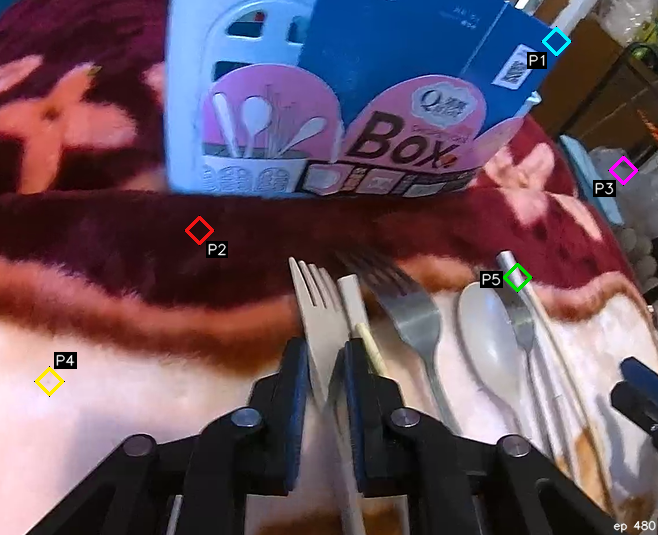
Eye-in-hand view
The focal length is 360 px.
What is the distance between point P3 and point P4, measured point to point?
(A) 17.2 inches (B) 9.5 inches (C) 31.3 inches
C
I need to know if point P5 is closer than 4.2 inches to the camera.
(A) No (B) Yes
A
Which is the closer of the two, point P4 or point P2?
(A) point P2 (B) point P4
B
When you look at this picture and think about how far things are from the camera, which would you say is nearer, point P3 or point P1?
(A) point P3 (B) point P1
B
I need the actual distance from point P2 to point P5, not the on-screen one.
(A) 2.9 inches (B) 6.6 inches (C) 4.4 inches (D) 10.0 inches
B
